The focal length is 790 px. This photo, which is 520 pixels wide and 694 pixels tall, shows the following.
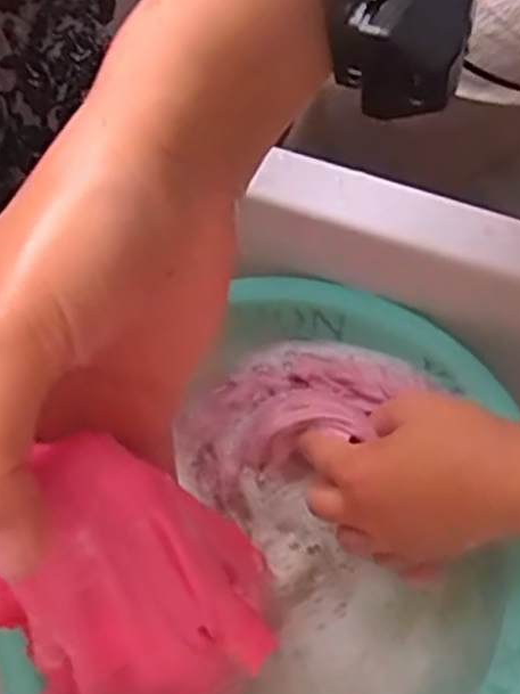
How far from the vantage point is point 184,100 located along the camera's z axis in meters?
0.220

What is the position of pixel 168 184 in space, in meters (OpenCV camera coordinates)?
(-0.025, -0.046, 0.219)

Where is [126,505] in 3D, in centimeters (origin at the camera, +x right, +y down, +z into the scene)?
(-3.8, 4.4, 22.7)

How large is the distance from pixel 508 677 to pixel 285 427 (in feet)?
0.594

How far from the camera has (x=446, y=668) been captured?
50.5cm

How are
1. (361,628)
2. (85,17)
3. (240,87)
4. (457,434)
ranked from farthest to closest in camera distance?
(361,628)
(85,17)
(457,434)
(240,87)

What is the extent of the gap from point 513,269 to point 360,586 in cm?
22.5

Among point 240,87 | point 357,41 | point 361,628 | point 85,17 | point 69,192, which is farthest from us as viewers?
point 361,628

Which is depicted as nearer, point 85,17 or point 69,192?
point 69,192

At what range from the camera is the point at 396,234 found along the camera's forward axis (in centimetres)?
45.8

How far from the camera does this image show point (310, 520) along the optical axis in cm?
52.0

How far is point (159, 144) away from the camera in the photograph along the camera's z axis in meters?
0.215

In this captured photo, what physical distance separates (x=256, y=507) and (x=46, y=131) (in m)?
0.270

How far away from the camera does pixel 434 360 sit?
0.490 m

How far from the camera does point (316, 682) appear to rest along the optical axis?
0.484 m

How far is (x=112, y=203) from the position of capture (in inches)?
8.06

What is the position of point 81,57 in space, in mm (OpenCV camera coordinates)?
(-103, -167, 449)

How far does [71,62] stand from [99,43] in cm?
2.3

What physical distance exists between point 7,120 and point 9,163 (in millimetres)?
25

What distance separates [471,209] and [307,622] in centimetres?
27.3

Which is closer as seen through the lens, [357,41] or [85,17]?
[357,41]

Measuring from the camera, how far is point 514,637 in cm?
44.4
